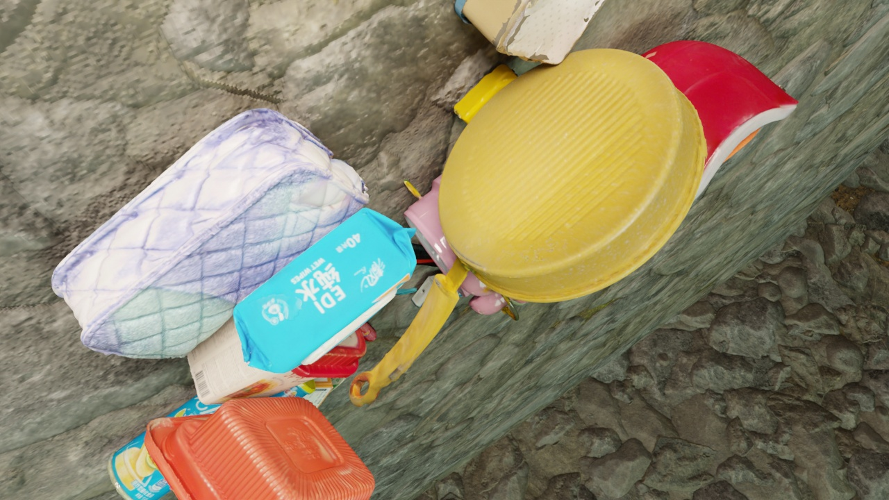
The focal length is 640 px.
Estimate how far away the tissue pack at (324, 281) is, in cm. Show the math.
Endpoints: (243, 360), (411, 228)
Real span ≈ 15.2 cm
Apparent span = √((411 - 243)² + (360 - 228)²) = 214 px
Distance = focal length × real span / apparent span = 640 × 15.2 / 214 = 45.5 cm
